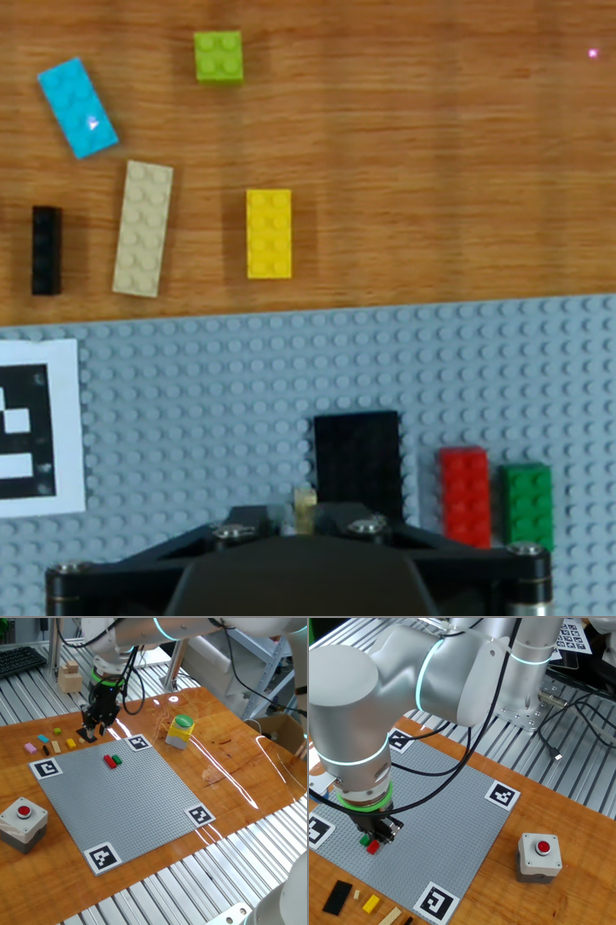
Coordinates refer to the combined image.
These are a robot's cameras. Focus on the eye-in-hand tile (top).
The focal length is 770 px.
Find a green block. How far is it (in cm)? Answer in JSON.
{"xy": [529, 504], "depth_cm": 28.9}
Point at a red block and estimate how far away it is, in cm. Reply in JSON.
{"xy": [464, 497], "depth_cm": 28.8}
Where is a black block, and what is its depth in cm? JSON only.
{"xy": [360, 466], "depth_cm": 28.8}
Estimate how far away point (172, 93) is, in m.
0.281
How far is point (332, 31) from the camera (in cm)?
28.2
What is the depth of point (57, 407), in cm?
28.6
